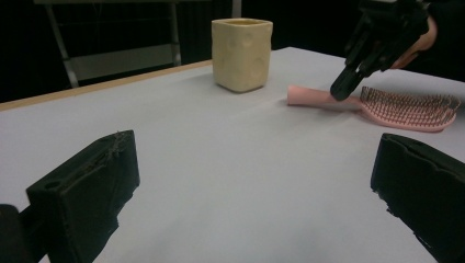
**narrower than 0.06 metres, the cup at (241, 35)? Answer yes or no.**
No.

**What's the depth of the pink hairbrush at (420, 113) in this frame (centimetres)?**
That's 32.8 centimetres.

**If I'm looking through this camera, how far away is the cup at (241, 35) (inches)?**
The depth is 14.1 inches.

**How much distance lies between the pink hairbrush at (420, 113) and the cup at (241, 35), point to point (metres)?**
0.277 metres

